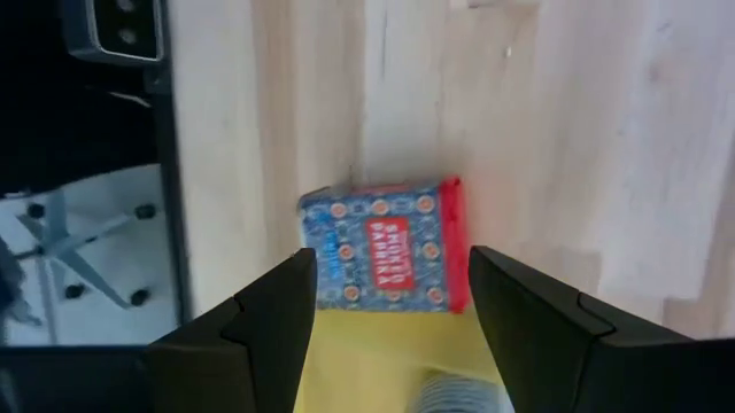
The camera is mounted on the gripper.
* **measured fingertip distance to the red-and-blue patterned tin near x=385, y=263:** 7.5 cm
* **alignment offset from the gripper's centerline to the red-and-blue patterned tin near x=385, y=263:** left by 0.1 cm and down by 3.5 cm
